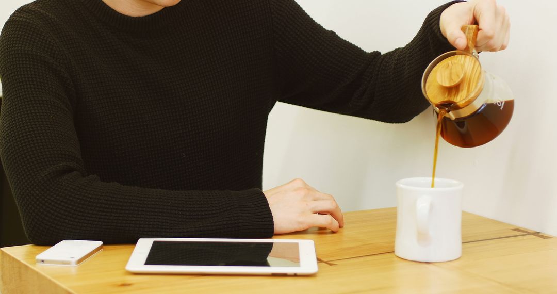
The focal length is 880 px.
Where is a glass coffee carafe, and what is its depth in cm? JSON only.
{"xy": [467, 96], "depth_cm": 112.7}
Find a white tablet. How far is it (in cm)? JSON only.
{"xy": [223, 256], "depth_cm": 111.8}
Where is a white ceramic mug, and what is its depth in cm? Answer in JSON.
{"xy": [429, 219], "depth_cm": 111.7}
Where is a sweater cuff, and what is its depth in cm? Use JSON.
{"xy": [253, 214], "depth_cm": 125.9}
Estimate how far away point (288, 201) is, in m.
1.306
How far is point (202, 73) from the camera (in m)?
1.555
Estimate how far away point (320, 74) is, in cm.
160.5
